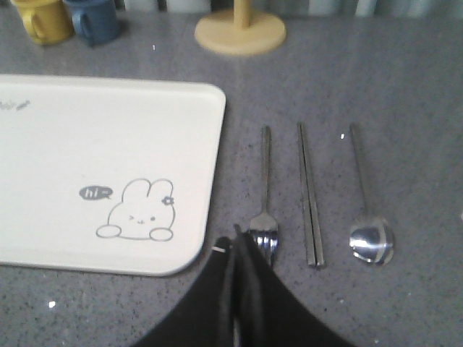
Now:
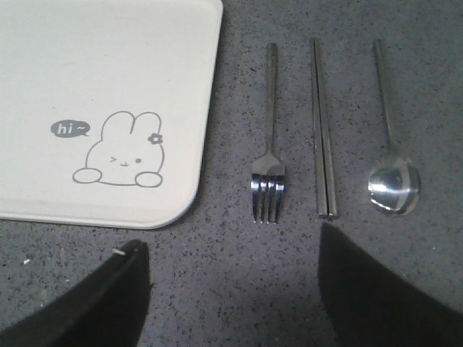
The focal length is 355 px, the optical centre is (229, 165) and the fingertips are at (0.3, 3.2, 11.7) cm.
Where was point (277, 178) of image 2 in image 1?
[271, 233]
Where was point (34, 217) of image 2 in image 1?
[60, 266]
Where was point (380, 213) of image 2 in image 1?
[361, 264]
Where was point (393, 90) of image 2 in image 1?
[368, 163]
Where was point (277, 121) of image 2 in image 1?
[271, 187]
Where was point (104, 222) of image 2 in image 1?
[122, 270]
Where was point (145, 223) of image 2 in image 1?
[157, 271]
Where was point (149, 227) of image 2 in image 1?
[160, 274]
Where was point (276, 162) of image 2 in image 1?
[271, 220]
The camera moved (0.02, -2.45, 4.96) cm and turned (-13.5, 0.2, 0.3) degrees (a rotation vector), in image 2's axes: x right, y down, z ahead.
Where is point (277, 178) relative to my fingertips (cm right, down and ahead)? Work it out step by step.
In image 1: (271, 233)
Lens distortion: small
Without the rotation = (271, 233) rotated by (13.5, -0.2, -0.3) degrees = (269, 148)
Shift in y = 148 - 178 = -30 px
Pixels from centre = 148 - 165 = -17 px
Depth = (focal length · move down - pixels from centre · move ahead) / shift = (355 · (-2.45) - (-17) · 4.96) / (-30) = (-869.75 - (-84.32)) / (-30) = -785.43 / (-30) = 26.2 cm
Right of the camera = (x - centre x) · depth / focal length = (277 - 229) · 26.2 / 355 = 3.5 cm
Down from the camera = (y - centre y) · depth / focal length = (178 - 165) · 26.2 / 355 = 1.0 cm
Offset = (right, down, depth) - fingertips = (3.5, 1.0, 26.2) - (0.3, 3.2, 11.7) = (3.2, -2.2, 14.5) cm
Between the fingers? no
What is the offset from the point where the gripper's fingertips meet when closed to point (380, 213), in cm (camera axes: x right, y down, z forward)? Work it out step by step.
In image 1: (361, 264)
Lens distortion: small
Without the rotation = (361, 264) rotated by (13.5, -0.2, -0.3) degrees = (355, 177)
Shift in y = 177 - 213 = -36 px
Pixels from centre = 177 - 165 = 12 px
Depth = (focal length · move down - pixels from centre · move ahead) / shift = (355 · (-2.45) - 12 · 4.96) / (-36) = (-869.75 - 59.52) / (-36) = -929.27 / (-36) = 25.8 cm
Right of the camera = (x - centre x) · depth / focal length = (380 - 229) · 25.8 / 355 = 11.0 cm
Down from the camera = (y - centre y) · depth / focal length = (213 - 165) · 25.8 / 355 = 3.5 cm
Offset = (right, down, depth) - fingertips = (11.0, 3.5, 25.8) - (0.3, 3.2, 11.7) = (10.7, 0.3, 14.1) cm
Between the fingers? no
